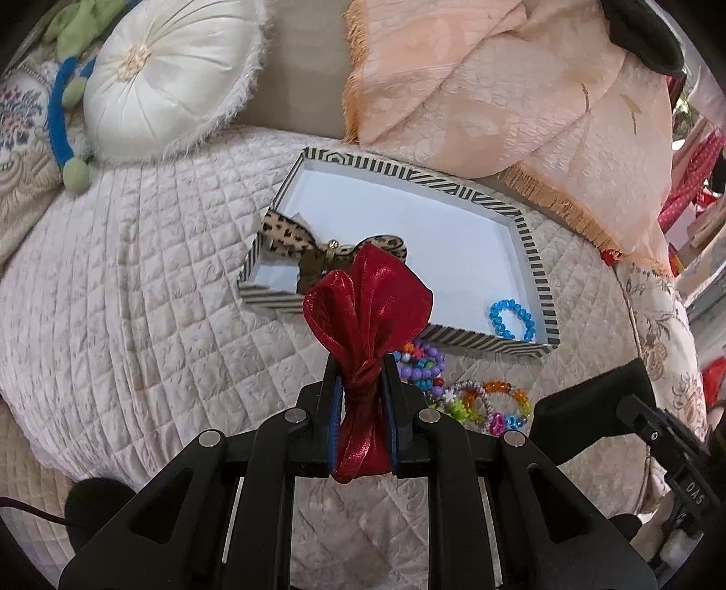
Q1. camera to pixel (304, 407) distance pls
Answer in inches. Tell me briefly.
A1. Its depth is about 3.4 inches.

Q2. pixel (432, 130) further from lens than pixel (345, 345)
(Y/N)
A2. Y

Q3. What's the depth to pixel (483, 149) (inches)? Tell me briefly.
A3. Depth: 14.9 inches.

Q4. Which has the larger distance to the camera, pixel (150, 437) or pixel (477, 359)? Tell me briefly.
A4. Pixel (477, 359) sits farther back.

